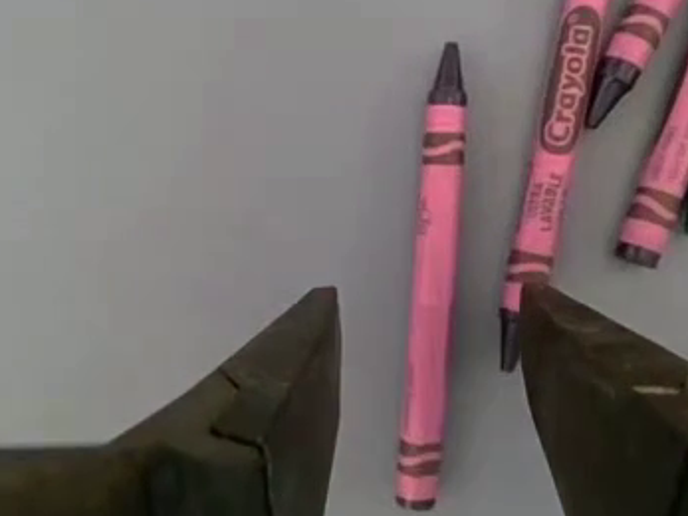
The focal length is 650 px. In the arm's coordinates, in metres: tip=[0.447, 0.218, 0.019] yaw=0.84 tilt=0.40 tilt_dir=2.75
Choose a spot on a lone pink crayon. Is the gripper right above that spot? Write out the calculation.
Lone pink crayon: pixel (429, 274)
Spot straight below the gripper: (425, 314)
Error right in the picture ≈ 0.001 m
Error up in the picture ≈ 0.008 m
Picture right, in the arm's axes = (cos(yaw), sin(yaw)) = (cos(0.84), sin(0.84)) = (0.667, 0.745)
Picture up, in the arm's axes = (-sin(yaw), cos(yaw)) = (-0.745, 0.667)
Move = error right · picture right + error up · picture up = 0.001 · (0.667, 0.745) + 0.008 · (-0.745, 0.667) = (-0.005, 0.006) m
Target = tip + move = (0.447, 0.218) + (-0.005, 0.006) = (0.442, 0.224) m
Distance to move = √((-0.005)² + 0.006²) = 0.008 m
Lined up (within 0.02 m)? 0.008 < 0.02, so yes
